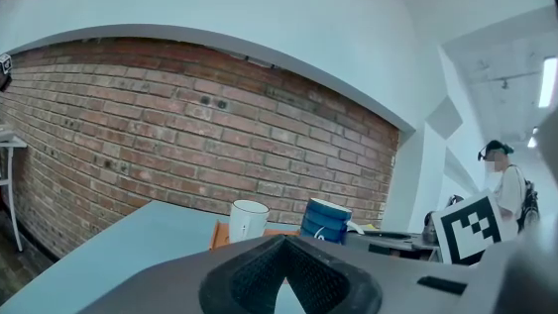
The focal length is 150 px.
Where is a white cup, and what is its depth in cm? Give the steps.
Position in the image: (248, 219)
Endpoints: (229, 221), (267, 221)
Size in the image = 267 − 229 = 38 px
Physical size ≈ 7.1 cm
Distance = focal length × physical size / size in the image = 150 × 7.1 / 38 = 28.0 cm
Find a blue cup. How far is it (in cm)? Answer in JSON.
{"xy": [326, 222], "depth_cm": 19.8}
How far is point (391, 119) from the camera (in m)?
0.71
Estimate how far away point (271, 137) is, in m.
0.62
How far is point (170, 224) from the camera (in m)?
0.38
